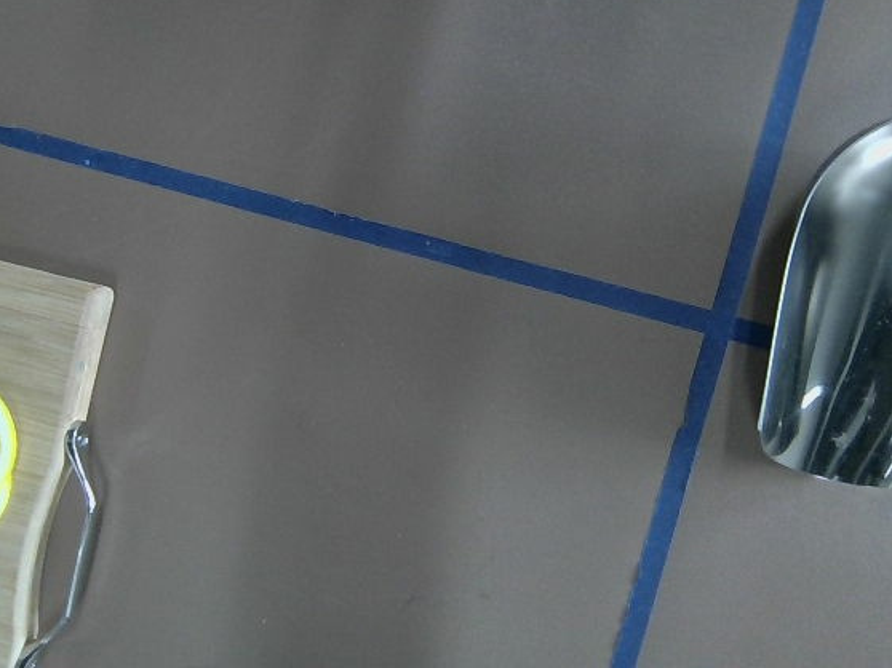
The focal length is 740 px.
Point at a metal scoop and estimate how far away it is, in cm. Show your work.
Pixel: (827, 403)
Opposite edges: (825, 165), (825, 478)
Size in pixels = 478 - 165 = 313 px
Actual size ≈ 12.3 cm
Depth = focal length * actual size / size in pixels = 740 * 12.3 / 313 = 29.1 cm
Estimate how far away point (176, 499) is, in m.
0.335
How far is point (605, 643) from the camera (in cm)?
31.3
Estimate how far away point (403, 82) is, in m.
0.327
